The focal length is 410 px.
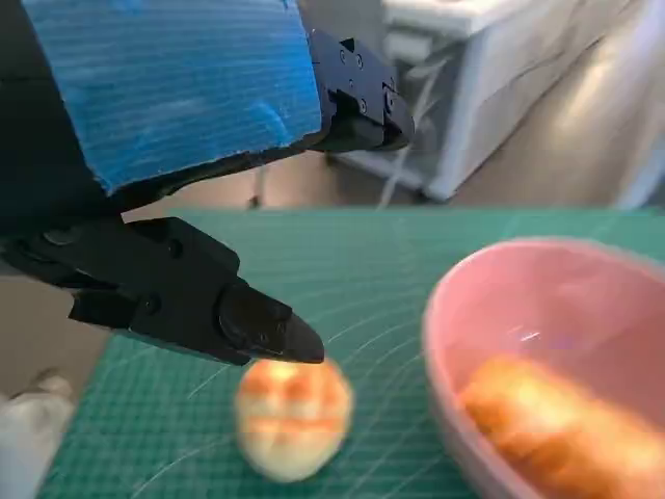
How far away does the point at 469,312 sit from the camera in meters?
0.275

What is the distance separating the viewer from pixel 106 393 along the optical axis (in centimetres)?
28.4

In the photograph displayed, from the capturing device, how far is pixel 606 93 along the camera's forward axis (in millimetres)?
2081

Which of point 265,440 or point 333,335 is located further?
point 333,335

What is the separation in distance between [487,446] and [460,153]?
4.342ft

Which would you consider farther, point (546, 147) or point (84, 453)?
point (546, 147)

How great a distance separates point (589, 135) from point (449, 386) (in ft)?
6.560

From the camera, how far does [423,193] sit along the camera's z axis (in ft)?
5.023

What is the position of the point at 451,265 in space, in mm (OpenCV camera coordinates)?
(117, 13, 395)

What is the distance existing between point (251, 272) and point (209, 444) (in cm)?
15.7

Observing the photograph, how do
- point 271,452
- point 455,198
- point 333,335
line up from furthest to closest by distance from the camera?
point 455,198 > point 333,335 > point 271,452

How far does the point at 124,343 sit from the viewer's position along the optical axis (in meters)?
0.314

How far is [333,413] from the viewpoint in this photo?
23.7 centimetres

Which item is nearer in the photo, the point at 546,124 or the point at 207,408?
the point at 207,408

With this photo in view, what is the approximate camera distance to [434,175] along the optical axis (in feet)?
4.755

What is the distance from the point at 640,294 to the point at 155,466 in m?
0.332

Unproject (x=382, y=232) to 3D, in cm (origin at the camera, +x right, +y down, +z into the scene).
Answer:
(5.4, -2.1, 43.0)

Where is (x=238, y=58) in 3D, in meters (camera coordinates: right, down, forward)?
(-0.014, -0.030, 0.063)

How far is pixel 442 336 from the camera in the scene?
9.64 inches

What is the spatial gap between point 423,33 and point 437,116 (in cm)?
27.3

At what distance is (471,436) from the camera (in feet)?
0.581

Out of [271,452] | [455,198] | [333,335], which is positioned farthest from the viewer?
[455,198]

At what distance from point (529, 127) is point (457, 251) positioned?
173.3 centimetres
